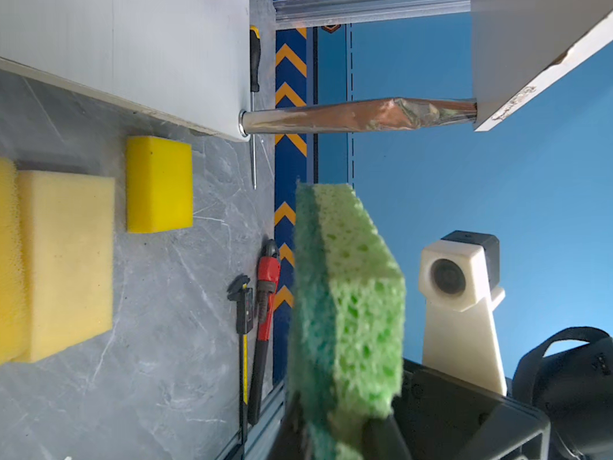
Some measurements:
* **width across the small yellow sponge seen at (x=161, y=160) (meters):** 0.065
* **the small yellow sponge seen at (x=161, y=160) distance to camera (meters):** 0.369
